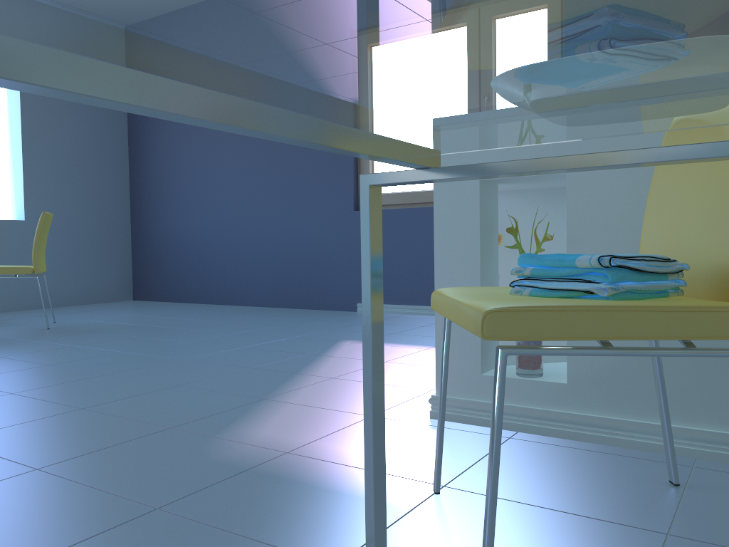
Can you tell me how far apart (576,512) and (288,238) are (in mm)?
3881

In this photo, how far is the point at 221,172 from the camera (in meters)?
5.14

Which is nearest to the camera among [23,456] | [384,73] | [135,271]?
[384,73]

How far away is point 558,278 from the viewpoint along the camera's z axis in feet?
3.09

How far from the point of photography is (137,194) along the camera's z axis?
574cm

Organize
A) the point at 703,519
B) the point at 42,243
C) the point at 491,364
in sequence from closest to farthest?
the point at 703,519
the point at 491,364
the point at 42,243

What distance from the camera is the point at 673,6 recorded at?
324 mm

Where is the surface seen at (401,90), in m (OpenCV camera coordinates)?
(0.03, -0.14, 0.49)

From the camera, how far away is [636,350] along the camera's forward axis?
803 mm

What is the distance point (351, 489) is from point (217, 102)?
897mm

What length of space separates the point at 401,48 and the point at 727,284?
0.76 meters

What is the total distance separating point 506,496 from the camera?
3.77ft

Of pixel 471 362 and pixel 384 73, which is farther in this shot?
pixel 471 362

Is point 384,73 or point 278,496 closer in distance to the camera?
point 384,73

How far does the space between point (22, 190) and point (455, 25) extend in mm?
5424

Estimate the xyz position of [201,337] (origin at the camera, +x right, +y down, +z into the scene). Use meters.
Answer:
(-0.86, 0.33, 3.31)

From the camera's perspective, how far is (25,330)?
3.73 metres

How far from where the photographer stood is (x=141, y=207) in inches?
225

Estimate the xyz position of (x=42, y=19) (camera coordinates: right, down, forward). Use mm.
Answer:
(-167, -132, 328)

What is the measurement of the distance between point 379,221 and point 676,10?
54 centimetres

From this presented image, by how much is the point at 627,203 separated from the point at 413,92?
3.45ft

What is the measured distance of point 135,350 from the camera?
2.92 m

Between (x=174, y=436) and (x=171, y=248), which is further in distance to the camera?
(x=171, y=248)
